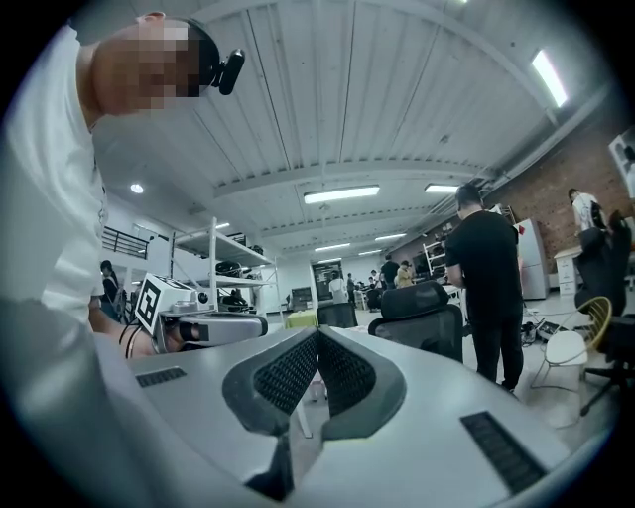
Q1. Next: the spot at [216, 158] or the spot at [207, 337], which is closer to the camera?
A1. spot at [207, 337]

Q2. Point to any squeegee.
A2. Can't see any squeegee

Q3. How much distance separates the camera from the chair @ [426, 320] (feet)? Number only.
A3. 2.1

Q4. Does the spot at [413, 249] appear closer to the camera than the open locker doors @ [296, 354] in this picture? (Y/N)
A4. Not in view

